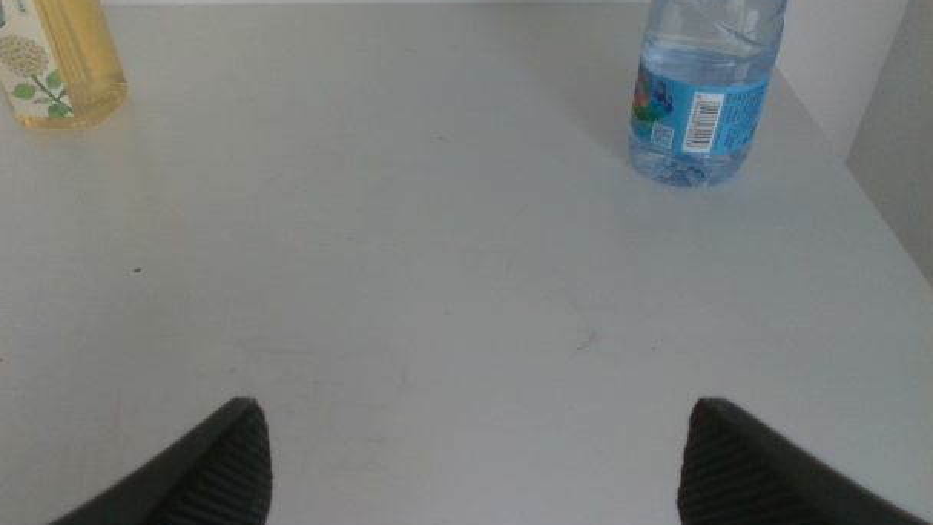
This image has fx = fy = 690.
Check whether the tea bottle at pixel (x=45, y=52) lies right of the TCP. Answer: No.
What vertical correction in the tool frame aligns the tool tip with the tea bottle at pixel (x=45, y=52), in inches? Answer: 1.7 up
How far forward along the tool axis does the tea bottle at pixel (x=45, y=52) sit relative to the gripper's fingertips, in inches? Leave out the unit. Answer: 12.6
